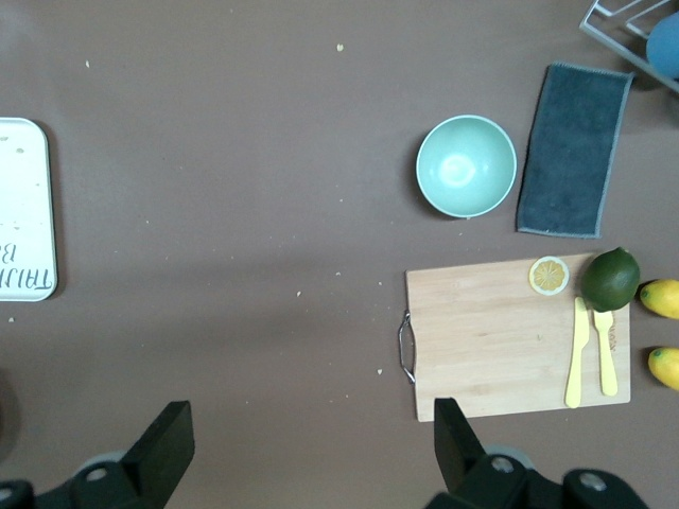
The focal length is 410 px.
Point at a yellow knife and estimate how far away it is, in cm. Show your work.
Location: (580, 331)
Endpoints: (573, 407), (583, 301)
Size in the image = √((583 − 573)² + (407 − 301)²) = 106 px
Actual size ≈ 16.5 cm
Depth = focal length × actual size / size in the image = 410 × 16.5 / 106 = 63.8 cm
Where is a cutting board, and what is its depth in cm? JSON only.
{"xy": [493, 339], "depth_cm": 60.8}
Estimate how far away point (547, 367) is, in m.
0.613
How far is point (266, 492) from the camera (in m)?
0.653
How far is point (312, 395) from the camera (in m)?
0.631
